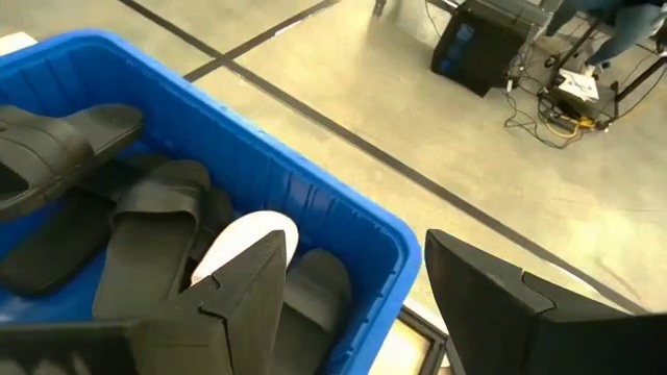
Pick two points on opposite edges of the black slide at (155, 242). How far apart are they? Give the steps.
Real size ≈ 9.7 cm
Opposite edges: (112, 230), (188, 251)
Size in the image = √((188 - 112)² + (251 - 230)²) = 79 px
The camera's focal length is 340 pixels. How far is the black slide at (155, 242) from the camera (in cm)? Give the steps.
Distance = focal length · real size / size in the image = 340 · 9.7 / 79 = 41.7 cm
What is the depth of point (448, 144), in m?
2.13
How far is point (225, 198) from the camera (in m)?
0.54
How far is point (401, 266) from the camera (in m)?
0.38
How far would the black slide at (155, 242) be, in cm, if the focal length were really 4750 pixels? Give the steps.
Distance = focal length · real size / size in the image = 4750 · 9.7 / 79 = 583.2 cm
